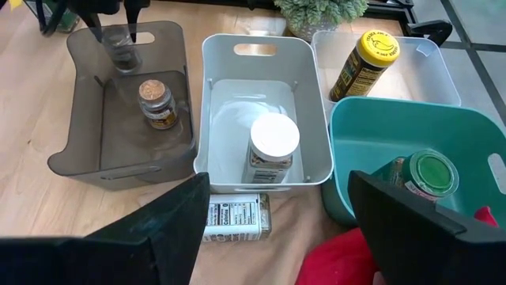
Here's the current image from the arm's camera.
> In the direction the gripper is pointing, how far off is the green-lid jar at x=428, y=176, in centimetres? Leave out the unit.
10.7
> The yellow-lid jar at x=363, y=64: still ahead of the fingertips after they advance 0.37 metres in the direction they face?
No
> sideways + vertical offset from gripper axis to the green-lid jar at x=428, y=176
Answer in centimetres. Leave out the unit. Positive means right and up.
(14.6, -5.2)
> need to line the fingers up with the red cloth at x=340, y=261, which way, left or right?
right
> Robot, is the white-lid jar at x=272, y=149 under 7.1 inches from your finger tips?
Yes
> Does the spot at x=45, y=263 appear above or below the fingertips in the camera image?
Below
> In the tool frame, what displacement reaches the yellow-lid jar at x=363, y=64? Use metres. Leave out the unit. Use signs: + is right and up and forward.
(0.124, 0.036, 0.228)
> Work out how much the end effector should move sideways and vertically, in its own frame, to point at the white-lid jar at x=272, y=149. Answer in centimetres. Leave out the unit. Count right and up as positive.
(0.7, -2.9)
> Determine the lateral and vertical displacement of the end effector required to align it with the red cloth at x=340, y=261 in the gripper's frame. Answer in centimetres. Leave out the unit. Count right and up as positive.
(7.9, -14.9)
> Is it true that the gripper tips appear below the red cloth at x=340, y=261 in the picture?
No
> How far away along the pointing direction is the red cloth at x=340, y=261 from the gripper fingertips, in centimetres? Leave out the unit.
10.6
